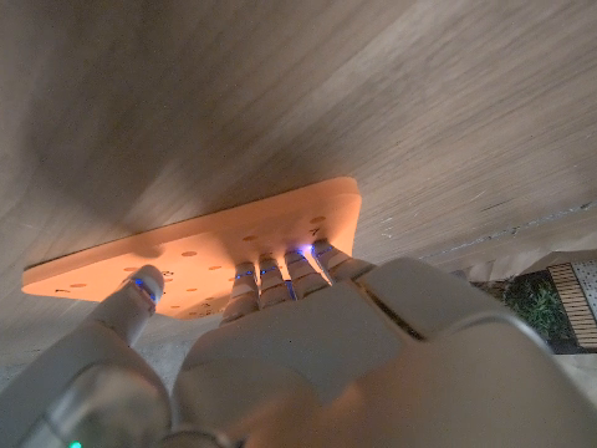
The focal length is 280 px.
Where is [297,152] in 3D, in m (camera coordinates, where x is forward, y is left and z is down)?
(0.075, 0.001, -0.017)

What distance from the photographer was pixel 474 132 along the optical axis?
3.38 inches

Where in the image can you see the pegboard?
(212,250)

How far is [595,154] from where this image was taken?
4.50 inches

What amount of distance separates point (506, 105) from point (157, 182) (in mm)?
93

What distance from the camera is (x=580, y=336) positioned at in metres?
0.492

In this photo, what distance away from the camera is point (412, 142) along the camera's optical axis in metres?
0.083

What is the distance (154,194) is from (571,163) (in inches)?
5.83

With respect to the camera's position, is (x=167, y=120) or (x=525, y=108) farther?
(x=525, y=108)

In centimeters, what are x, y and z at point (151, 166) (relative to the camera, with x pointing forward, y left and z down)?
(6.7, 3.8, -1.3)

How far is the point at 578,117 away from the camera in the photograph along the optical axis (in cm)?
9.1

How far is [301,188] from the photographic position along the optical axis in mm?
90

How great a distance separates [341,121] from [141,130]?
0.151ft

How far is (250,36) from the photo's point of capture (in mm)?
47

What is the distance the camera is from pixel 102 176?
0.066 metres

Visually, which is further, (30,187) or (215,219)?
(215,219)

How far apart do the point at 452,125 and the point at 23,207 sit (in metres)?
0.119
